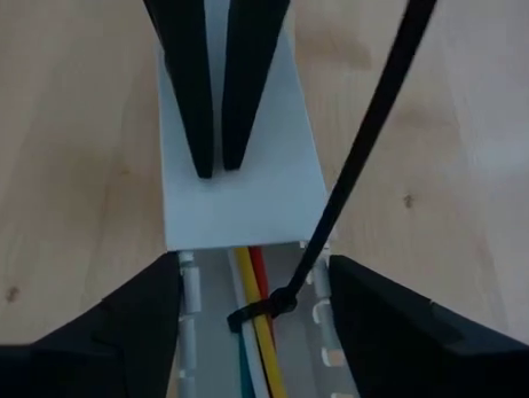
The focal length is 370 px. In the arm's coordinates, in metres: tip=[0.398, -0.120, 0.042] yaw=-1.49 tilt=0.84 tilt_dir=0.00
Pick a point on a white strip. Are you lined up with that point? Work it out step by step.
White strip: pixel (247, 327)
Going straight down, the gripper lands at: (242, 286)
Error right in the image ≈ 0.002 m
Error up in the image ≈ -0.012 m
Image right, in the arm's axes = (cos(yaw), sin(yaw)) = (cos(-1.49), sin(-1.49)) = (0.081, -0.997)
Image up, in the arm's axes = (-sin(yaw), cos(yaw)) = (0.997, 0.081)
Move = error right × image right + error up × image up = 0.002 × (0.081, -0.997) + (-0.012) × (0.997, 0.081) = (-0.012, -0.003) m
New position = tip + move = (0.398, -0.120) + (-0.012, -0.003) = (0.386, -0.123) m
Length of the move = √((-0.012)² + (-0.003)²) = 0.012 m
Lined up (within 0.02 m)? 0.012 < 0.02, so yes
